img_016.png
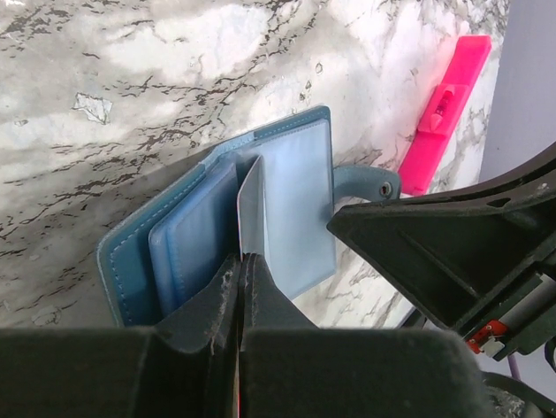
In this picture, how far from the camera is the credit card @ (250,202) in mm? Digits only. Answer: 159
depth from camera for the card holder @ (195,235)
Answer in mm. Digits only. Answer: 125
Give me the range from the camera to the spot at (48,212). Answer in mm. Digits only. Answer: 114
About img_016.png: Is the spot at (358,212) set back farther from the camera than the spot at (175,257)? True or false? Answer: True.
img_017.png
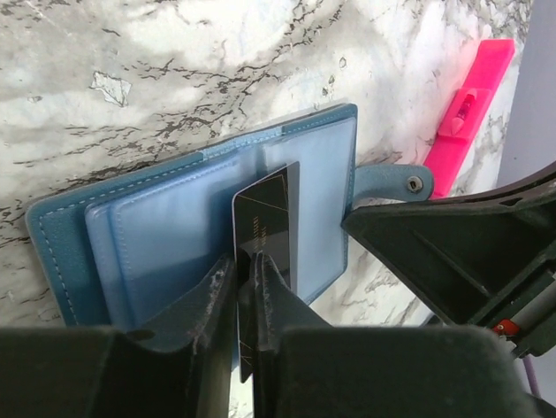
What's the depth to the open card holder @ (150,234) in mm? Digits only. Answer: 121
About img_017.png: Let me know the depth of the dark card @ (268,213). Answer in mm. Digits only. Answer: 154
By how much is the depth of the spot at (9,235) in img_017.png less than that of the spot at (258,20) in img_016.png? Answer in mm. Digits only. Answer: 61
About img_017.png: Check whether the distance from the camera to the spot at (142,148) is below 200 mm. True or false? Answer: True.
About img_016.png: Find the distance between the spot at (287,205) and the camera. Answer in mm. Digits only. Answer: 194
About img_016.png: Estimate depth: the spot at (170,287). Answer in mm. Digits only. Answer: 116
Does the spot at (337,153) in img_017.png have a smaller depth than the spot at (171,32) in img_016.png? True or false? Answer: False.
